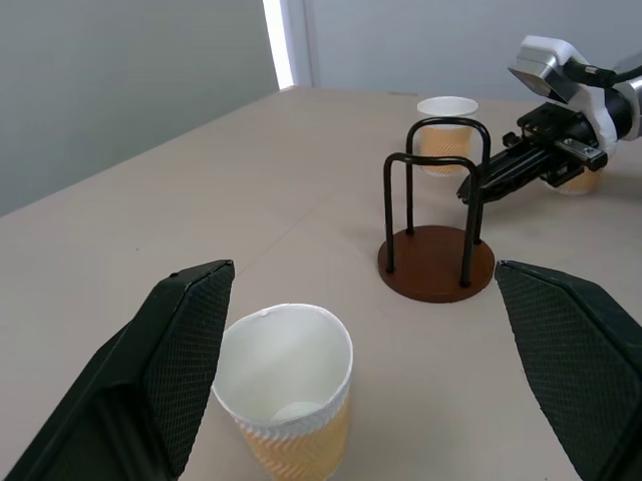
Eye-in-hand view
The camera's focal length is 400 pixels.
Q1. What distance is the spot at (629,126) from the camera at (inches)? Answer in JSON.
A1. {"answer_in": 12.4}

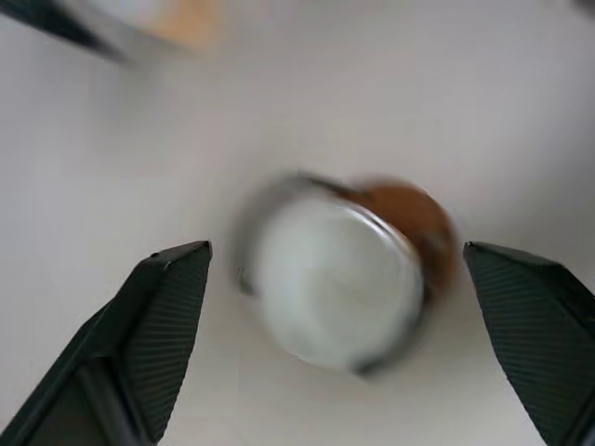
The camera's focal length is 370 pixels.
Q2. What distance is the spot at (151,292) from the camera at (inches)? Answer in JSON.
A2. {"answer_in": 2.5}

